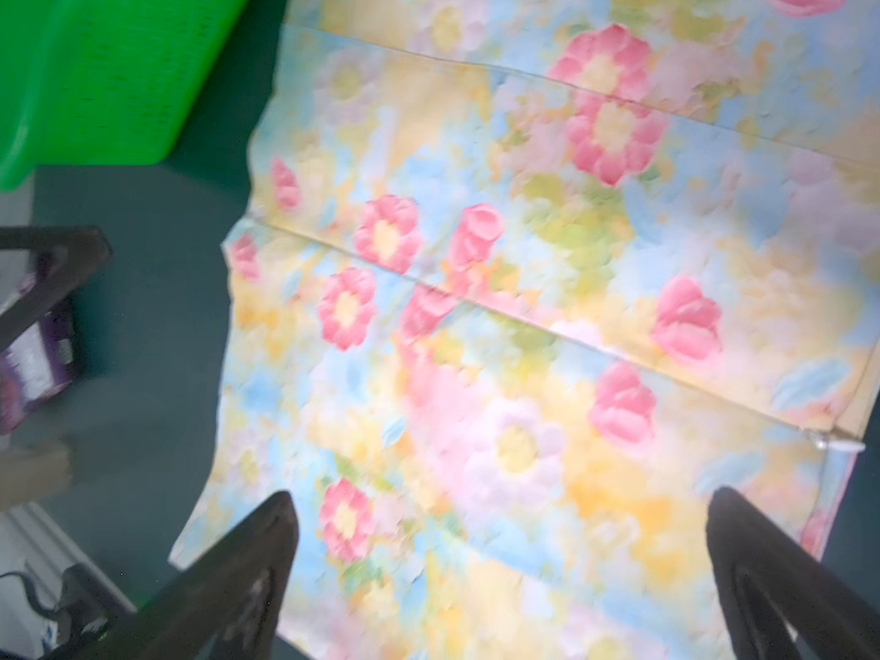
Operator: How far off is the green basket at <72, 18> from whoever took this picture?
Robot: 0.236m
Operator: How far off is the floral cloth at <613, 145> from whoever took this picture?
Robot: 0.201m
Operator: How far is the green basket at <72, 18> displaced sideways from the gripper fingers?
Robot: 0.238m to the left
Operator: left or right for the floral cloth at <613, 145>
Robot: Right
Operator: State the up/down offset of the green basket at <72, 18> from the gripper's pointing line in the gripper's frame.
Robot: 0.108m up
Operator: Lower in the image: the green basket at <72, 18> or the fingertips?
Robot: The fingertips
